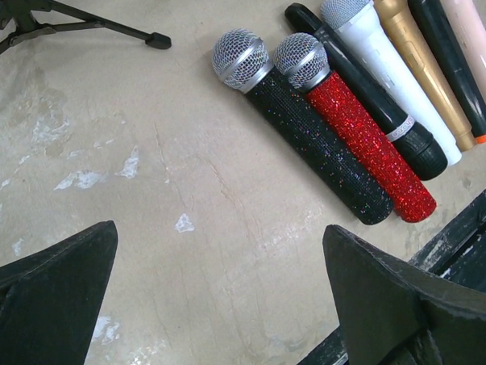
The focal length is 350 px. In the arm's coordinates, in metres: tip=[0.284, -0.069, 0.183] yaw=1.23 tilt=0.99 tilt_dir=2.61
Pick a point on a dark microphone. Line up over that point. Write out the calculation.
Dark microphone: at (245, 69)
Going straight down, the gripper lands at: (171, 221)
Error right in the picture: about 0.054 m
Error up in the picture: about 0.129 m
Picture right, in the arm's axes = (cos(yaw), sin(yaw)) = (cos(1.23), sin(1.23)) = (0.334, 0.942)
Picture up, in the arm's axes = (-sin(yaw), cos(yaw)) = (-0.942, 0.334)
Move = error right * picture right + error up * picture up = 0.054 * (0.334, 0.942) + 0.129 * (-0.942, 0.334) = (-0.103, 0.094) m
Target = tip + move = (0.284, -0.069) + (-0.103, 0.094) = (0.181, 0.025) m
Distance to move = sqrt((-0.103)^2 + 0.094^2) = 0.139 m
Lined up already (within 0.02 m)? 0.139 >= 0.02, so no
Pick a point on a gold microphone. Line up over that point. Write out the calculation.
Gold microphone: at (396, 30)
Going straight down, the gripper lands at: (171, 221)
Error right in the picture: about 0.231 m
Error up in the picture: about 0.206 m
Picture right, in the arm's axes = (cos(yaw), sin(yaw)) = (cos(1.23), sin(1.23)) = (0.334, 0.942)
Picture up, in the arm's axes = (-sin(yaw), cos(yaw)) = (-0.942, 0.334)
Move = error right * picture right + error up * picture up = 0.231 * (0.334, 0.942) + 0.206 * (-0.942, 0.334) = (-0.117, 0.286) m
Target = tip + move = (0.284, -0.069) + (-0.117, 0.286) = (0.167, 0.217) m
Distance to move = sqrt((-0.117)^2 + 0.286^2) = 0.309 m
Lined up already (within 0.02 m)? 0.309 >= 0.02, so no
